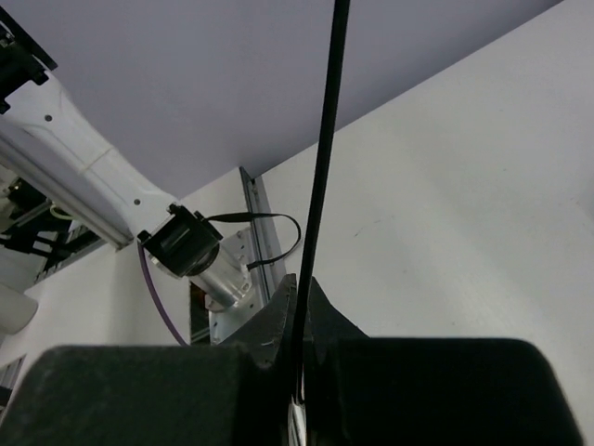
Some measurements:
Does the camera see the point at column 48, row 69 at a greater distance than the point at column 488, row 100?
no
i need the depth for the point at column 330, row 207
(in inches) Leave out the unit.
22.4
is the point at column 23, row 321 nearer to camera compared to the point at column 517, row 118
no
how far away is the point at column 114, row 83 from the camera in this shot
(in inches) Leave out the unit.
23.7
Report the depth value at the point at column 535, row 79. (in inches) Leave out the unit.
21.2
